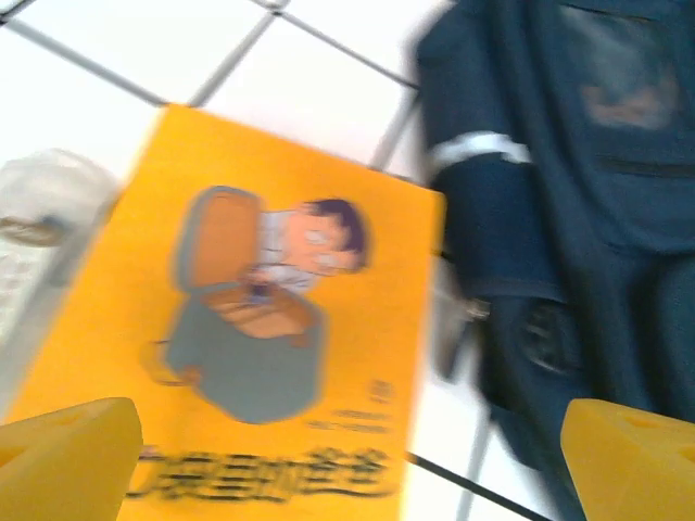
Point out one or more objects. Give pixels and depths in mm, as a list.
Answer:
- bag [586, 217]: 206 mm
- yellow book [251, 359]: 169 mm

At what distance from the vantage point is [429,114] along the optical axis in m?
0.242

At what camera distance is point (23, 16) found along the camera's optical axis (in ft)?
0.704

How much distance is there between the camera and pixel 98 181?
19.3 cm

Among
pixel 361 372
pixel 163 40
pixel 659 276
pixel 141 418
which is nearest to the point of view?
pixel 141 418

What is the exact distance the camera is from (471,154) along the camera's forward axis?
21.6cm

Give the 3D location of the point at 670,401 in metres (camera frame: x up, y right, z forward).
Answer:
(-0.059, 0.138, 0.180)

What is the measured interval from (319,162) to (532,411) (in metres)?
0.149

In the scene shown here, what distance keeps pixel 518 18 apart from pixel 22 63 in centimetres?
25.9

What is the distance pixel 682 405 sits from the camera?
178 millimetres

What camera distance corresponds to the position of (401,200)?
0.215 m

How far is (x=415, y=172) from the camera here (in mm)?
246

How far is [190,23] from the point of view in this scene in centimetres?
24.2

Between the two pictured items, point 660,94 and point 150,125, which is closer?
point 150,125

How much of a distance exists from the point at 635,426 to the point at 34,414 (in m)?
0.173

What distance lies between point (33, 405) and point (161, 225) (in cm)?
7.9

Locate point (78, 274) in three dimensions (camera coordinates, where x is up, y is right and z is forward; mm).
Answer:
(-4, -104, 166)

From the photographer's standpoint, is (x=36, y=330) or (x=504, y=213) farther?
(x=504, y=213)
